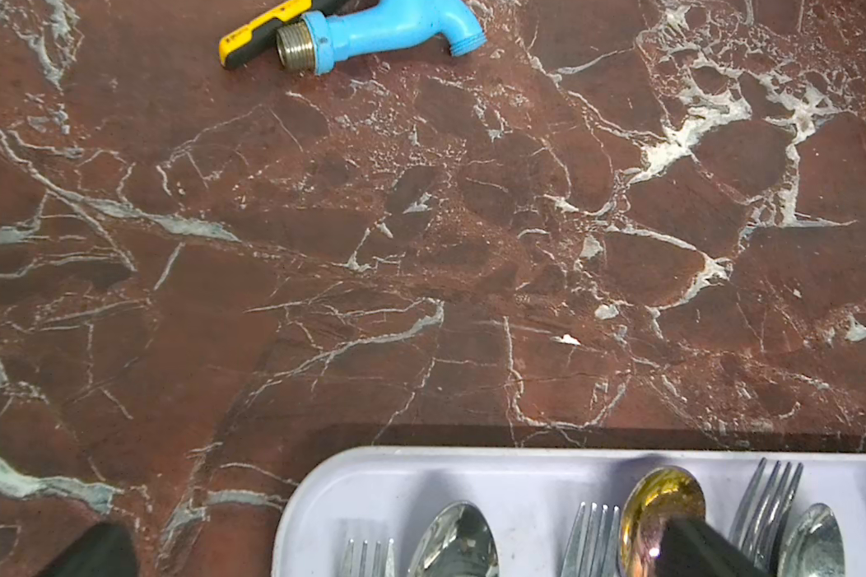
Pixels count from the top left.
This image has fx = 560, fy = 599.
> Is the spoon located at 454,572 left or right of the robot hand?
Right
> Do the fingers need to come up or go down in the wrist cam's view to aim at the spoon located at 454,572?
Down
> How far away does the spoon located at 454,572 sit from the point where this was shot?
Approx. 201 mm
